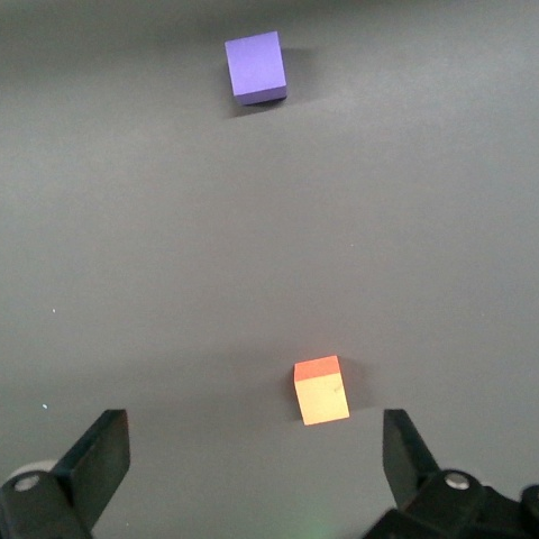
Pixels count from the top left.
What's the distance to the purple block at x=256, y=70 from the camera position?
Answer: Around 49.7 centimeters.
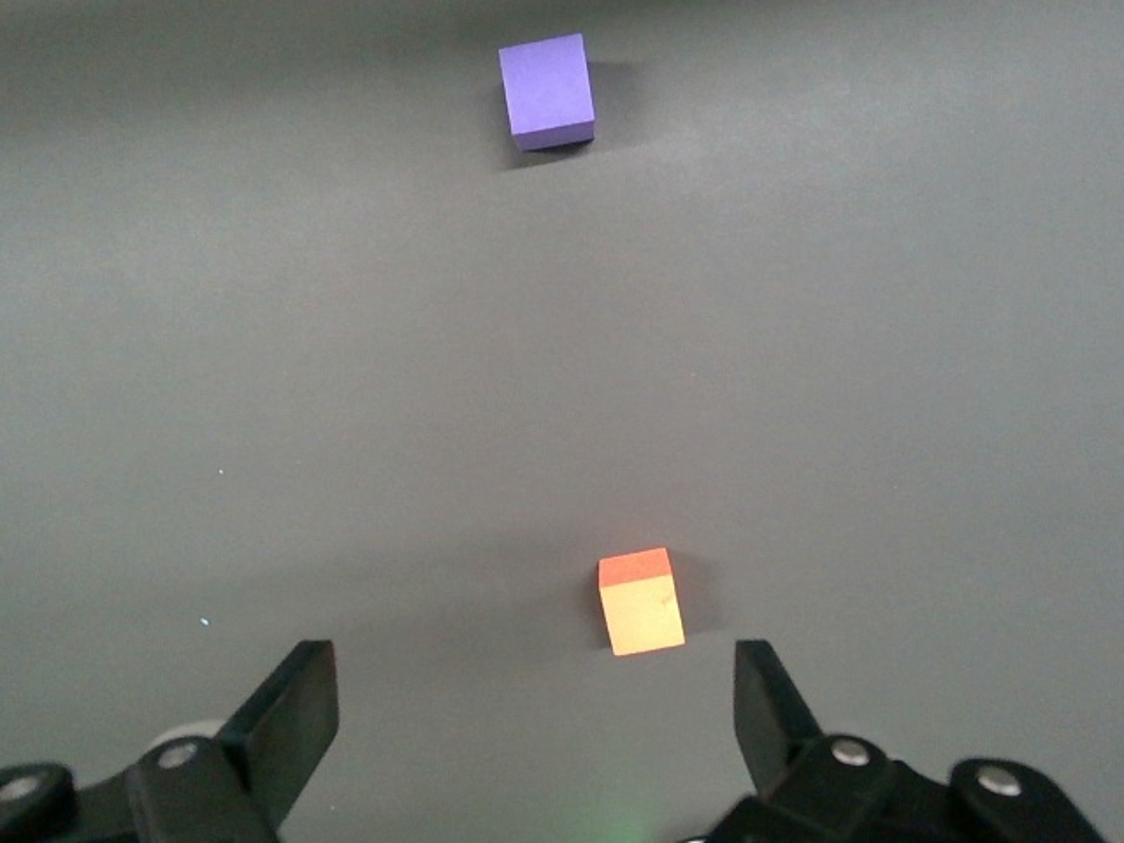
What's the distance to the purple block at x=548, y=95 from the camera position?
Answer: Around 49.1 centimeters.
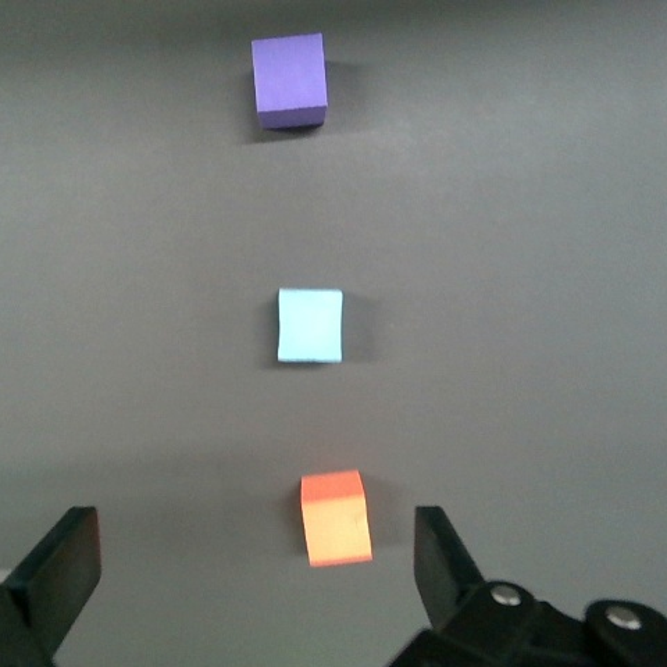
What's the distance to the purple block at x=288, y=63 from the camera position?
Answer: Around 46.1 centimeters.
